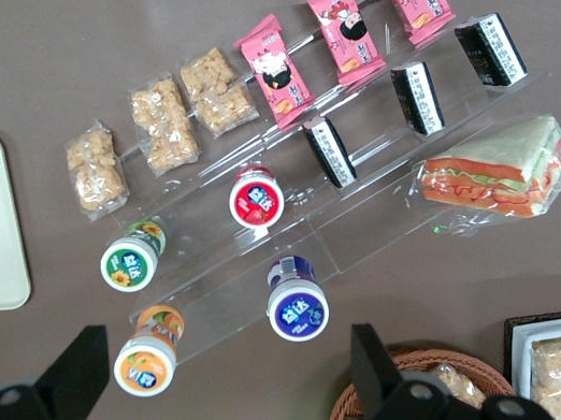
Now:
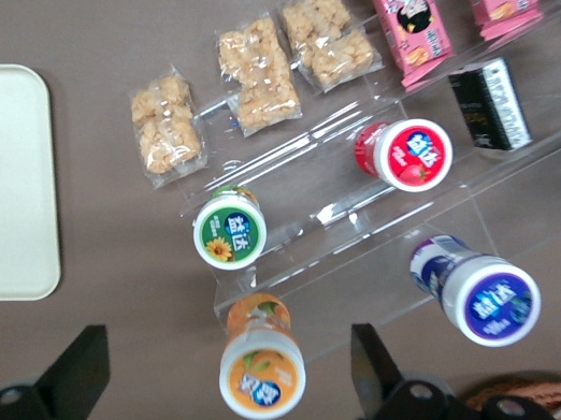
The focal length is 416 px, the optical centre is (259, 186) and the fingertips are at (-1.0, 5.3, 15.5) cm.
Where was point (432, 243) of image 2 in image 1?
[279, 263]
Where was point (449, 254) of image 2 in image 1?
[281, 274]
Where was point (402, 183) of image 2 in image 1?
[248, 223]
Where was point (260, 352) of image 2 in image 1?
[138, 353]
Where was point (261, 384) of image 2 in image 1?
[142, 373]
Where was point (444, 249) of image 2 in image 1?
[282, 270]
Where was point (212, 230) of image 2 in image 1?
[113, 265]
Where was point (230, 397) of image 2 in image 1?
[123, 383]
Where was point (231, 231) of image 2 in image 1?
[127, 265]
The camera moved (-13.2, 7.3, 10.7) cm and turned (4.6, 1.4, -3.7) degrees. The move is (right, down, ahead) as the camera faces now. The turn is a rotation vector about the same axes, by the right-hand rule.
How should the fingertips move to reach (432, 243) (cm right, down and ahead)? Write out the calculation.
In image 1: (279, 263)
Lens distortion: small
With the camera's turn undone = (279, 263) rotated by (-4.6, -1.4, 3.7) degrees = (263, 299)
Parallax in x = 263 − 432 = -169 px
Pixels from centre = 263 − 259 = 4 px
Depth = (focal length × move right − pixels from centre × move ahead) ÷ parallax = (416 × (-13.2) − 4 × 10.7) ÷ (-169) = (-5491.2 − 42.8) ÷ (-169) = -5534 ÷ (-169) = 32.7 cm
Right of the camera = (x − centre x) × depth ÷ focal length = (432 − 259) × 32.7 ÷ 416 = 13.6 cm
Down from the camera = (y − centre y) × depth ÷ focal length = (243 − 186) × 32.7 ÷ 416 = 4.5 cm
From the fingertips = (right, down, depth) − fingertips = (13.6, 4.5, 32.7) − (-1.0, 5.3, 15.5) = (14.6, -0.8, 17.2) cm
Between the fingers? no
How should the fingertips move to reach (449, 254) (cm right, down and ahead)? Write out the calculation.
In image 1: (281, 274)
Lens distortion: small
With the camera's turn undone = (281, 274) rotated by (-4.6, -1.4, 3.7) degrees = (264, 310)
Parallax in x = 264 − 449 = -185 px
Pixels from centre = 264 − 259 = 5 px
Depth = (focal length × move right − pixels from centre × move ahead) ÷ parallax = (416 × (-13.2) − 5 × 10.7) ÷ (-185) = (-5491.2 − 53.5) ÷ (-185) = -5544.7 ÷ (-185) = 30.0 cm
Right of the camera = (x − centre x) × depth ÷ focal length = (449 − 259) × 30.0 ÷ 416 = 13.7 cm
Down from the camera = (y − centre y) × depth ÷ focal length = (254 − 186) × 30.0 ÷ 416 = 4.9 cm
From the fingertips = (right, down, depth) − fingertips = (13.7, 4.9, 30.0) − (-1.0, 5.3, 15.5) = (14.7, -0.4, 14.5) cm
Between the fingers? no
